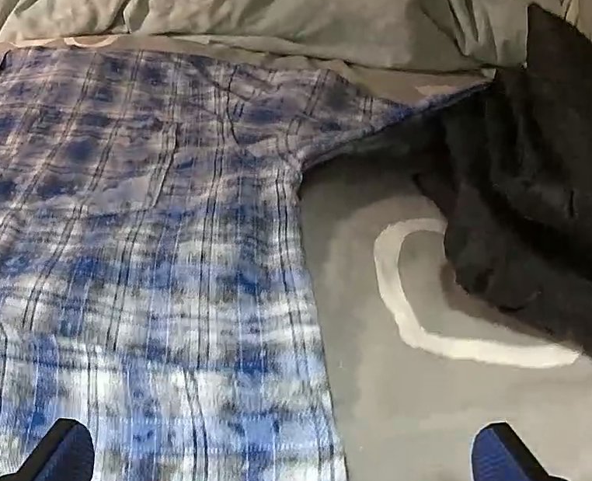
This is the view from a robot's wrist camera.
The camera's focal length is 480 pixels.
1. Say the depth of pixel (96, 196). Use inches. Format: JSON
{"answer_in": 10.9}
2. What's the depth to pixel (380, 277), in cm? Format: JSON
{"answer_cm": 25.5}
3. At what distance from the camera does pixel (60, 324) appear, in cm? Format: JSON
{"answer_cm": 19.4}
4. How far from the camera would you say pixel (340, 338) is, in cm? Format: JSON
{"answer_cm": 21.6}
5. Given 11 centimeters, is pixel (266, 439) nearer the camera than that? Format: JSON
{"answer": false}
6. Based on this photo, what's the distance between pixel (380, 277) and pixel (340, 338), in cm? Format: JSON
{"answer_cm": 5.3}
